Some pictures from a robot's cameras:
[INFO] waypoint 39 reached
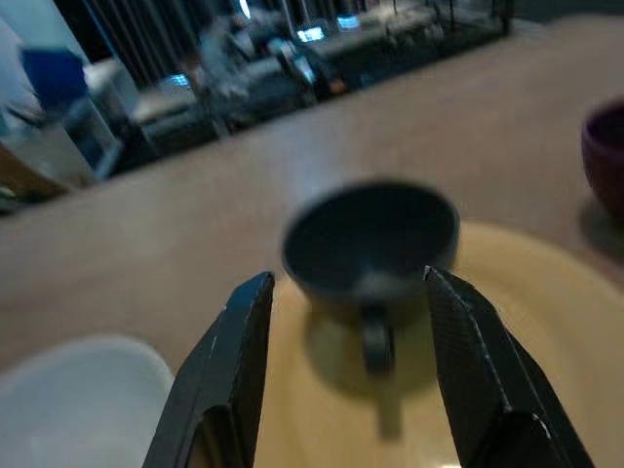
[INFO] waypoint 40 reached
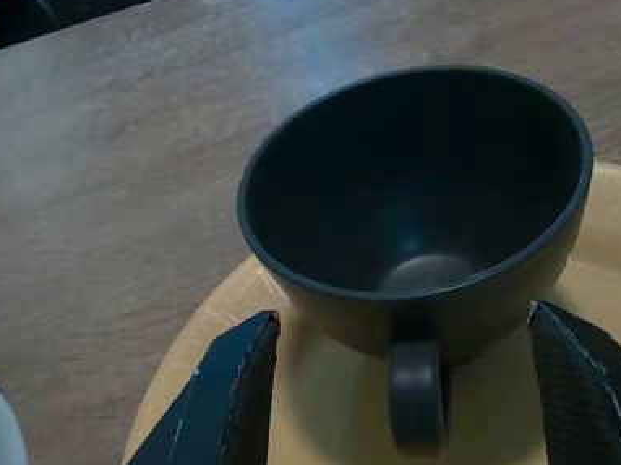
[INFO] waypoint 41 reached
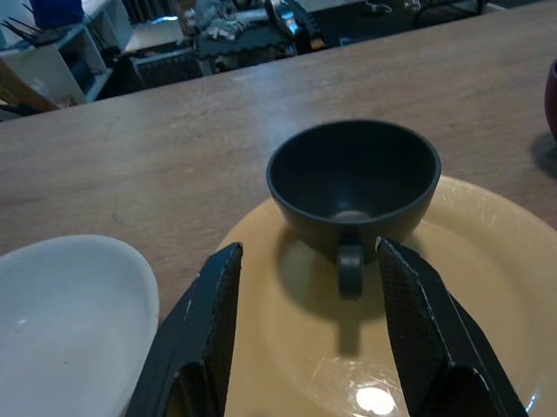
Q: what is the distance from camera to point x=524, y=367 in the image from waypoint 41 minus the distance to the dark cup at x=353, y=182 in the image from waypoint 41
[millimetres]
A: -93 mm
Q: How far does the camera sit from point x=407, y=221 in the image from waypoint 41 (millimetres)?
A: 194 mm
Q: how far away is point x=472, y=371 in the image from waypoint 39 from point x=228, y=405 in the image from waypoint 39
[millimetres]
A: 46 mm
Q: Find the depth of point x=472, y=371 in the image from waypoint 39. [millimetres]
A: 78 mm
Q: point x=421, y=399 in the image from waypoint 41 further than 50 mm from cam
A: Yes
